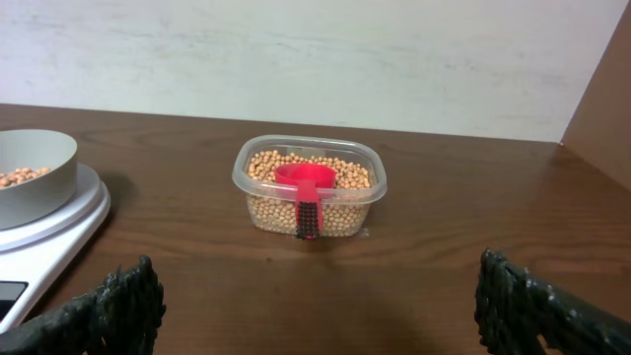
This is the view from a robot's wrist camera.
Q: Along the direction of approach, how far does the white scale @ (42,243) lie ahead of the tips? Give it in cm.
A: approximately 15.8 centimetres
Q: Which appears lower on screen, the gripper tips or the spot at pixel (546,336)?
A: the spot at pixel (546,336)
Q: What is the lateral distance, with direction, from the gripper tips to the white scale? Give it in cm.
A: 24.1 centimetres to the left
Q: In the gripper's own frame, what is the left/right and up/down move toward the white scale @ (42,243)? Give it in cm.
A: 24.1 centimetres to the left and 10.1 centimetres down
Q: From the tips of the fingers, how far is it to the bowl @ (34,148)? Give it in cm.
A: approximately 37.6 centimetres
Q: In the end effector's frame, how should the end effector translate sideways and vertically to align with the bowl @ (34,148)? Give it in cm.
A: 29.0 centimetres to the left and 3.9 centimetres down
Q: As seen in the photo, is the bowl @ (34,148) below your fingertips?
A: no
